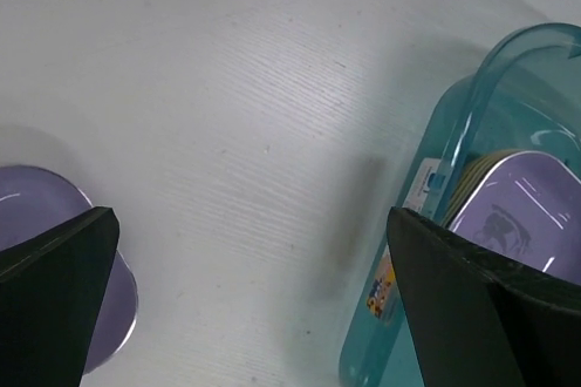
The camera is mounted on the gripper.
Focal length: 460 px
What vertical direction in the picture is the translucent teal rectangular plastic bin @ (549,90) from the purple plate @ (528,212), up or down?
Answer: up
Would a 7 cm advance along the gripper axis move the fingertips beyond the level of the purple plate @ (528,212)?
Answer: no
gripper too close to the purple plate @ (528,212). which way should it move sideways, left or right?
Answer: left
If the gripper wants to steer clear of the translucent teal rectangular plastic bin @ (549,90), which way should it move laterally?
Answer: left
